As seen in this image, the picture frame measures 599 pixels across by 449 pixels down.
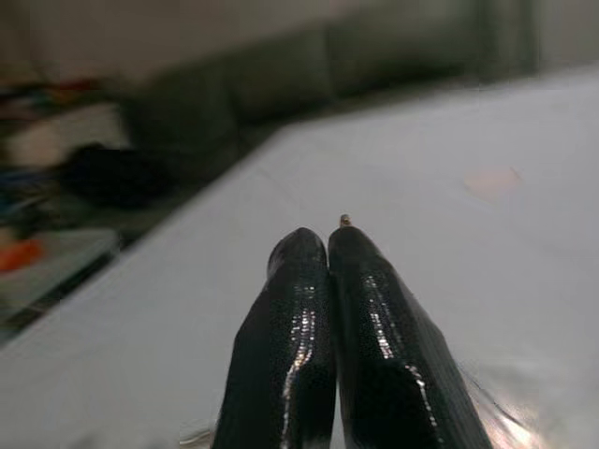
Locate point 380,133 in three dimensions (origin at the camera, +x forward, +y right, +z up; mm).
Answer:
(706, 150, 158)

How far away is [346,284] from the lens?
0.072 m

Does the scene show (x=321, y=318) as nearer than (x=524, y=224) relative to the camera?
Yes

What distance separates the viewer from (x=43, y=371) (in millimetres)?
283

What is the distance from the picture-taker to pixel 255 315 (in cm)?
6.7

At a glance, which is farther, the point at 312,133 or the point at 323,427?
the point at 312,133

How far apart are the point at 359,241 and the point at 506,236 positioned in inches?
9.38

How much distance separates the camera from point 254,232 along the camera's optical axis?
15.83 inches

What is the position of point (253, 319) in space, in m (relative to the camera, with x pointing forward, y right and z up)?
(0.066, -0.008, -0.018)

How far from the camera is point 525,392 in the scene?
0.168 meters

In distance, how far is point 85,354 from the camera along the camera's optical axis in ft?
0.944

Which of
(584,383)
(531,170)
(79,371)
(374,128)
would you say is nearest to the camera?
(584,383)

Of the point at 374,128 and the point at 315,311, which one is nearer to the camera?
the point at 315,311

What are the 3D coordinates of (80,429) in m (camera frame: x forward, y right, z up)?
(0.221, -0.127, -0.123)

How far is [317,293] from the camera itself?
6.9cm

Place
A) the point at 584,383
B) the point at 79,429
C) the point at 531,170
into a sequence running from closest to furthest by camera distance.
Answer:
the point at 584,383 < the point at 79,429 < the point at 531,170

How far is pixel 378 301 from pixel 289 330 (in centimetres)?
1.6

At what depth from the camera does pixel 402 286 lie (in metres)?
0.070

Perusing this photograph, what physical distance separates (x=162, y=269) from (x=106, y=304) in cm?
5.9

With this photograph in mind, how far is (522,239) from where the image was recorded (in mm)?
270

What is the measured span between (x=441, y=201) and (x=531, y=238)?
0.095 m

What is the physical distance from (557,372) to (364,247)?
151 millimetres
